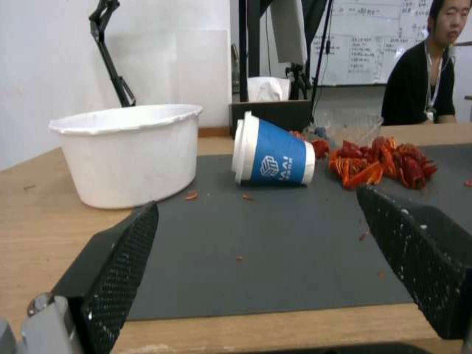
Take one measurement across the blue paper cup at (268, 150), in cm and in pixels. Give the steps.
Real size ≈ 12.7 cm
Endpoints: (234, 146), (314, 156)
Size in pixels = √((314 - 234)² + (156 - 146)²) = 81 px
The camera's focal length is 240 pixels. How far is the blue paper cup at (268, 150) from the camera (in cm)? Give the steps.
Distance from the camera = focal length · real size / size in pixels = 240 · 12.7 / 81 = 37.6 cm
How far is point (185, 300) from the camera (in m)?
0.198
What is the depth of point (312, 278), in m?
0.214
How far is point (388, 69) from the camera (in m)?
2.498
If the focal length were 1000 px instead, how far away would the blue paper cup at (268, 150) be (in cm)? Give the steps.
Distance from the camera = focal length · real size / size in pixels = 1000 · 12.7 / 81 = 156.8 cm
